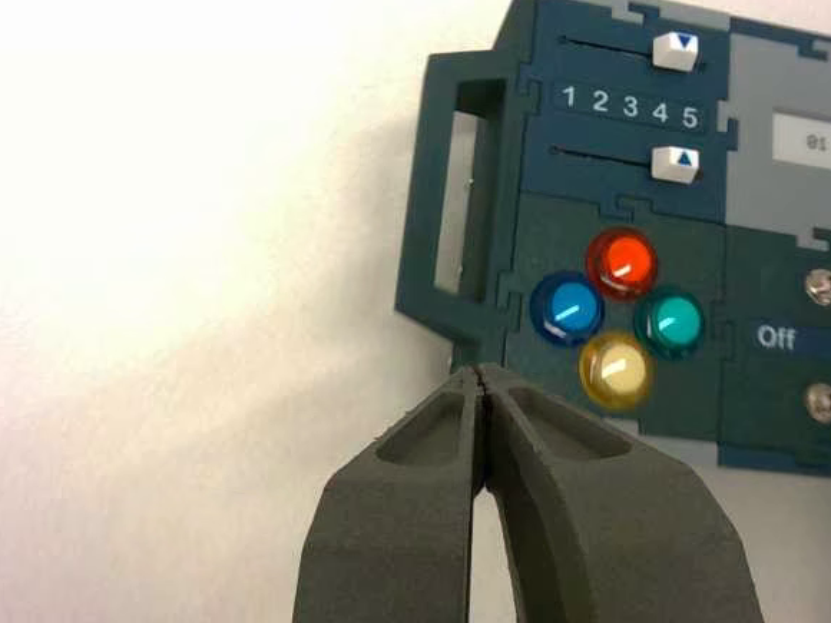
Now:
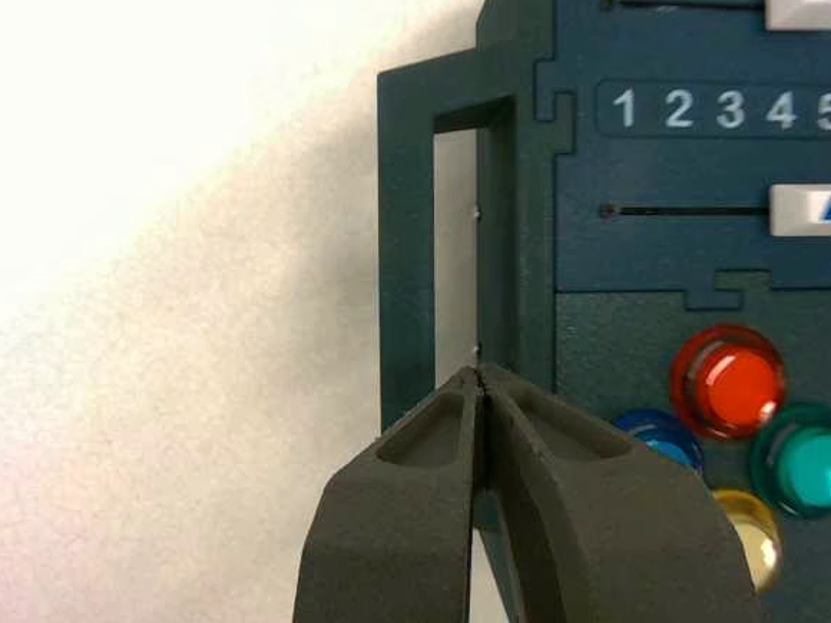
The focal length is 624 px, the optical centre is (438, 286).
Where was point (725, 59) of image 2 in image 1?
[629, 79]
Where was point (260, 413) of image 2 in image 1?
[300, 303]
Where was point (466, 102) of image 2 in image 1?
[477, 78]
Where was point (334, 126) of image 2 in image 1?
[383, 120]
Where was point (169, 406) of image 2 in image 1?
[236, 288]
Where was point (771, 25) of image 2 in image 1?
[654, 63]
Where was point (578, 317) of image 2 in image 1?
[532, 208]
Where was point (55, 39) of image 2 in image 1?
[210, 39]
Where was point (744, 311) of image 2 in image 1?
[634, 222]
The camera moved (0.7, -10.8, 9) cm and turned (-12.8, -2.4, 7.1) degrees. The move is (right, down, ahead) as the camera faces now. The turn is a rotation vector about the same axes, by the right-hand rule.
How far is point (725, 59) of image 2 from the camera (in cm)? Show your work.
Match in image 1: (629, 79)
Lens distortion: small
With the camera's turn undone = (629, 79) rotated by (12.8, 2.4, -7.1) degrees = (642, -123)
Shift in y = -123 − 59 = -182 px
Pixels from centre = -123 − 286 = -409 px
Depth = (focal length × move down − pixels from centre × move ahead) ÷ shift = (624 × (-10.8) − (-409) × 9) ÷ (-182) = (-6739.2 − (-3681)) ÷ (-182) = -3058.2 ÷ (-182) = 16.8 cm
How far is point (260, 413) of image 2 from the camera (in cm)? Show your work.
Match in image 1: (300, 303)
Lens distortion: small
With the camera's turn undone = (300, 303) rotated by (12.8, 2.4, -7.1) degrees = (320, 178)
Shift in y = 178 − 413 = -235 px
Pixels from centre = 178 − 286 = -108 px
Depth = (focal length × move down − pixels from centre × move ahead) ÷ shift = (624 × (-10.8) − (-108) × 9) ÷ (-235) = (-6739.2 − (-972)) ÷ (-235) = -5767.2 ÷ (-235) = 24.5 cm
